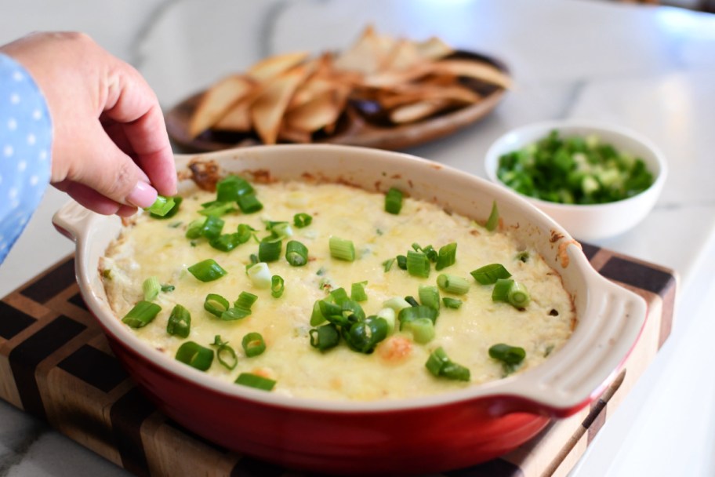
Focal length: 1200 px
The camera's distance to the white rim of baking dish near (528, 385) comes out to 22.0 inches.
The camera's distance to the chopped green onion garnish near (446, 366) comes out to 23.7 inches.
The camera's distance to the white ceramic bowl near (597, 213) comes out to 30.9 inches.
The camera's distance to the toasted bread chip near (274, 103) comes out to 36.0 inches.
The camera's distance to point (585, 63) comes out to 43.1 inches.
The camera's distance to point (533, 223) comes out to 26.8 inches.
